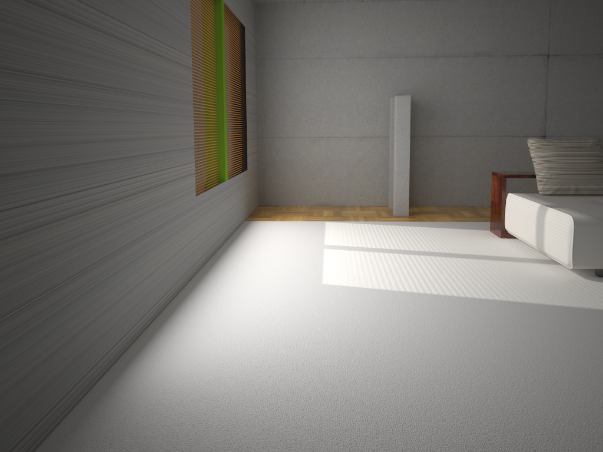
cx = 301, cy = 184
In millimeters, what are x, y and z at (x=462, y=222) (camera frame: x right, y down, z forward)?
(2097, 500, 6778)

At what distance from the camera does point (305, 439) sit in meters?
2.09

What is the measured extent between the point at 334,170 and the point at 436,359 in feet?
18.3

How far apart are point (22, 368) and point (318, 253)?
3454 millimetres

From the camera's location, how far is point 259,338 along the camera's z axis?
10.2ft

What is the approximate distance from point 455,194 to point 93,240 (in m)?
6.61

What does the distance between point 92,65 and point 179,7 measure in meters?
1.63

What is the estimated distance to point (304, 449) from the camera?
2.03 metres

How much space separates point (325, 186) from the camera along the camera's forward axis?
828 cm

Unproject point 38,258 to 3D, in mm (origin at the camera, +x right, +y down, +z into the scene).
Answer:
(-1036, 291, 2051)

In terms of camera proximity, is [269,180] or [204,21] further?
[269,180]

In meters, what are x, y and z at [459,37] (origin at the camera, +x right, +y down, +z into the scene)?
(2.40, -2.24, 7.92)

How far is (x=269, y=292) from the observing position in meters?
3.95

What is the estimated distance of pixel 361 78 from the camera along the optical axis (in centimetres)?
806

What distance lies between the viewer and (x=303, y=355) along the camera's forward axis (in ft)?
9.41

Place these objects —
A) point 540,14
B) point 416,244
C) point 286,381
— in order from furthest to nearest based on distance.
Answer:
point 540,14 > point 416,244 > point 286,381

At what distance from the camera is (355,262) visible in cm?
483

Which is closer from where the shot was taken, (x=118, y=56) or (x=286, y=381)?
(x=286, y=381)

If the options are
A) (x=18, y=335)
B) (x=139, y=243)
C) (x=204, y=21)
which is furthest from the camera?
(x=204, y=21)

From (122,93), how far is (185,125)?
4.07 feet

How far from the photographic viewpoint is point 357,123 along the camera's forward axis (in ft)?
26.7

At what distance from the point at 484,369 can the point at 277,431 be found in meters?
1.18

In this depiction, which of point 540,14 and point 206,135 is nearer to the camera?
point 206,135
